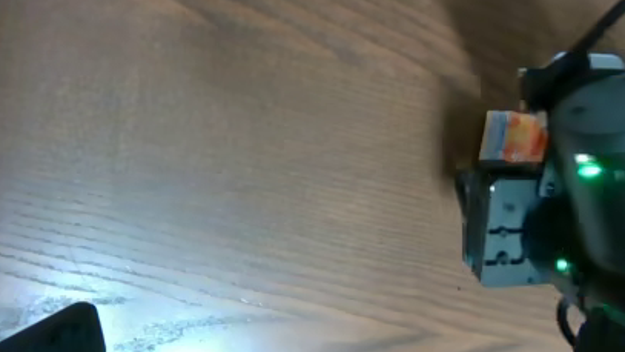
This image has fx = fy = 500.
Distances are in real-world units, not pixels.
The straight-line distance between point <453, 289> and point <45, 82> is 12.4 in.
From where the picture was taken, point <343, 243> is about 14.1 in away.
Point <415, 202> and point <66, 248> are 9.2 in apart.
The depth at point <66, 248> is 12.3 in.
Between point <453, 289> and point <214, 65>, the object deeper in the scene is point <453, 289>.
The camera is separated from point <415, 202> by 14.6 in.
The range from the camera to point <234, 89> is 13.0 in.
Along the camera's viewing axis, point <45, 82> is 11.9 in out.
